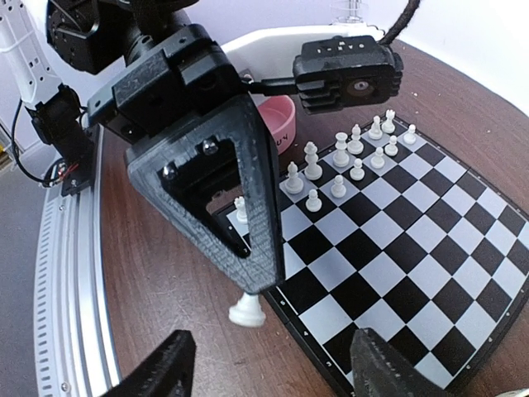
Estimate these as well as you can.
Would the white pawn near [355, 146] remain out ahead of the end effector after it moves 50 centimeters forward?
No.

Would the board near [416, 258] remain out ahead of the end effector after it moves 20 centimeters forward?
No.

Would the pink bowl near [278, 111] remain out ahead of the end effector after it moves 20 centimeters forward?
Yes.

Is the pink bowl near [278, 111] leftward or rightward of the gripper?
Right for the pink bowl near [278, 111].

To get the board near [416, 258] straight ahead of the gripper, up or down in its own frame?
In gripper coordinates, the vertical direction toward the board near [416, 258] is down.

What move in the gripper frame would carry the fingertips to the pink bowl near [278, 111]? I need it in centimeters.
Move 1.1 centimeters right, 4.1 centimeters up and 35.2 centimeters forward.

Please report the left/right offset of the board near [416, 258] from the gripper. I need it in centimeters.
It's 13.1 centimeters right.

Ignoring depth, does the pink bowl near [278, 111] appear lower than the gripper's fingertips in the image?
No.

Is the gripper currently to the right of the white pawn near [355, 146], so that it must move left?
No.

